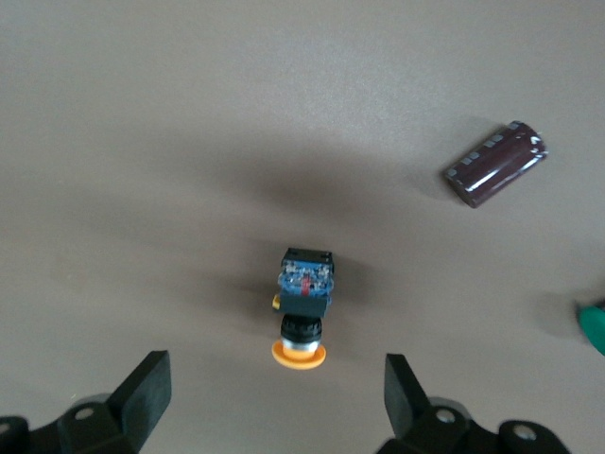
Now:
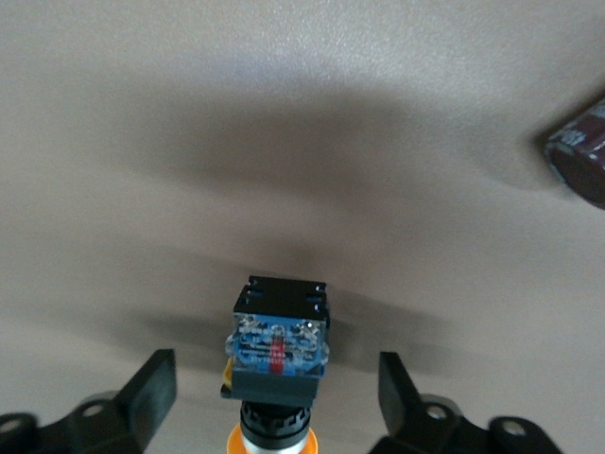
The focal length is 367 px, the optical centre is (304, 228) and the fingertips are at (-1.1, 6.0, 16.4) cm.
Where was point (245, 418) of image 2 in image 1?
[284, 327]
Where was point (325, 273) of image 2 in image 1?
[329, 247]
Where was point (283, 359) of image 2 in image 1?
[309, 287]
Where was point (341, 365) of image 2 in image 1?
[340, 303]
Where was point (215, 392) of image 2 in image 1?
[262, 322]
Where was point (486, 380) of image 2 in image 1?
[425, 314]
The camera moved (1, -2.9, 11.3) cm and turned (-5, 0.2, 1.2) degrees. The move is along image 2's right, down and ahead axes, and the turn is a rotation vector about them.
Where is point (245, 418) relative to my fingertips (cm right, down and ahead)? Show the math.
Match in image 1: (284, 327)
Lens distortion: small
Corrected for the turn = (284, 327) rotated by (5, -0.2, -1.2) degrees = (285, 294)
Shift in y = 294 - 418 = -124 px
Pixels from centre = 294 - 228 = 66 px
Depth = (focal length × move down - pixels from centre × move ahead) / shift = (367 × (-2.9) - 66 × 11.3) / (-124) = (-1064.3 - 745.8) / (-124) = -1810.1 / (-124) = 14.6 cm
Right of the camera = (x - centre x) × depth / focal length = (245 - 304) × 14.6 / 367 = -2.3 cm
Down from the camera = (y - centre y) × depth / focal length = (418 - 228) × 14.6 / 367 = 7.6 cm
Offset = (right, down, depth) - fingertips = (-2.3, 7.6, 14.6) - (-1.1, 6.0, 16.4) = (-1.2, 1.6, -1.8) cm
If I closed now, would that point be between the fingertips? maybe
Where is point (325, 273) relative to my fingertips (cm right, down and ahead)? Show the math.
Match in image 1: (329, 247)
Lens distortion: small
Corrected for the turn = (329, 247) rotated by (5, -0.2, -1.2) degrees = (328, 214)
Shift in y = 214 - 273 = -59 px
Pixels from centre = 214 - 228 = -14 px
Depth = (focal length × move down - pixels from centre × move ahead) / shift = (367 × (-2.9) - (-14) × 11.3) / (-59) = (-1064.3 - (-158.2)) / (-59) = -906.1 / (-59) = 15.4 cm
Right of the camera = (x - centre x) × depth / focal length = (325 - 304) × 15.4 / 367 = 0.9 cm
Down from the camera = (y - centre y) × depth / focal length = (273 - 228) × 15.4 / 367 = 1.9 cm
Offset = (right, down, depth) - fingertips = (0.9, 1.9, 15.4) - (-1.1, 6.0, 16.4) = (2.0, -4.1, -1.0) cm
If I closed now, would that point be between the fingertips? no
